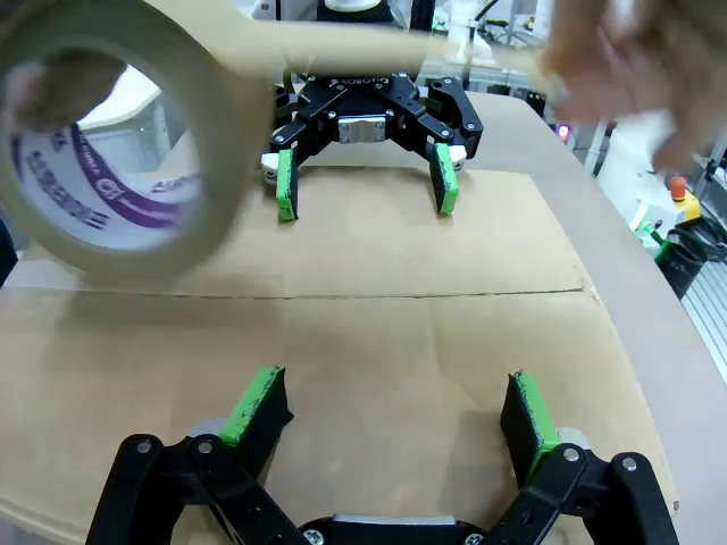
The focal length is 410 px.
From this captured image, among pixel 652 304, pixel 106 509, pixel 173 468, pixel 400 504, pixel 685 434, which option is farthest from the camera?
pixel 652 304

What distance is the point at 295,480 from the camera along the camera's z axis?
5.02 inches

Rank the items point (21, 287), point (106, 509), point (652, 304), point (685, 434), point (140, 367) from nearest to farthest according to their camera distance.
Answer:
point (106, 509) → point (140, 367) → point (21, 287) → point (685, 434) → point (652, 304)

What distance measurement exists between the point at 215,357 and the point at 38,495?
0.314ft

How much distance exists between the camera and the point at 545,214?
0.241 m

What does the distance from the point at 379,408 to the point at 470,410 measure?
35 mm

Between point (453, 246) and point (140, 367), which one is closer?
point (140, 367)

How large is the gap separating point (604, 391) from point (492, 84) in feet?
5.079

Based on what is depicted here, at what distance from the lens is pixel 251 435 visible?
10.6 cm

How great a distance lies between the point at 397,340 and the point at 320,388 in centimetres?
4.0

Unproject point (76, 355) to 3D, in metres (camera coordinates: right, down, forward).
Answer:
(-0.128, 0.034, 0.150)

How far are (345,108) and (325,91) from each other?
1.8 centimetres

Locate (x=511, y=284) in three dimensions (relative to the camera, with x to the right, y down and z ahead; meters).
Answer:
(0.074, 0.003, 0.198)

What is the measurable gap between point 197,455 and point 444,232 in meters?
0.177

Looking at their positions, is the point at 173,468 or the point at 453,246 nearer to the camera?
the point at 173,468

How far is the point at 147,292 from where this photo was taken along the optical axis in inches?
7.46

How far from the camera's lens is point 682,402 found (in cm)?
25.8

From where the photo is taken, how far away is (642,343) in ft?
0.996

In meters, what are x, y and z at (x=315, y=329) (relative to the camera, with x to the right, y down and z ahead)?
(-0.021, 0.022, 0.177)

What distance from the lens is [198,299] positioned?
0.188 meters

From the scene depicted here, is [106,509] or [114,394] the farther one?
[114,394]

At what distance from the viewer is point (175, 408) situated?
13.8cm

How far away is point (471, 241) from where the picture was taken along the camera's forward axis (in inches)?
8.73
